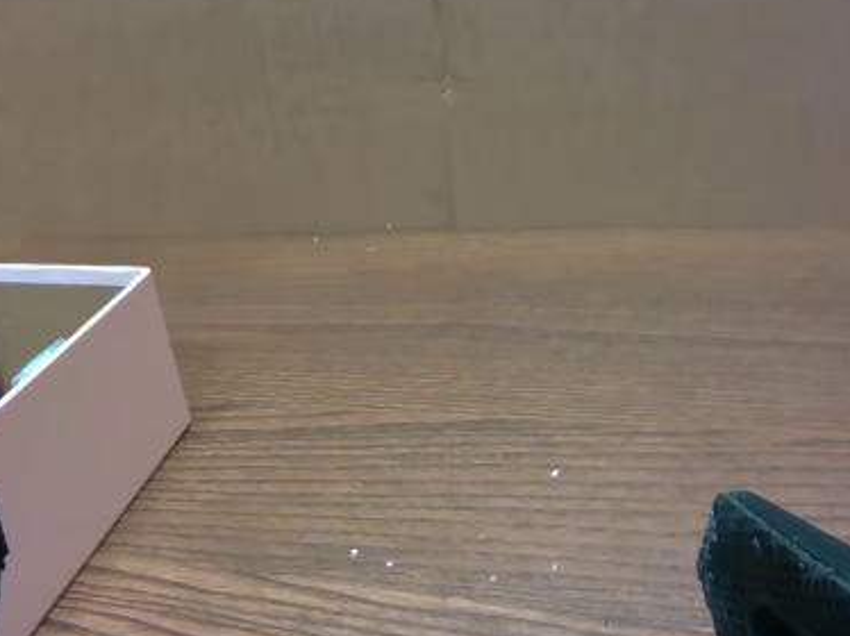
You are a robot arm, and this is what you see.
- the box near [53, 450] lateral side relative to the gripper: left
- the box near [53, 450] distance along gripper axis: 19cm
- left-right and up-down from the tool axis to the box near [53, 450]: 13cm left, 14cm down
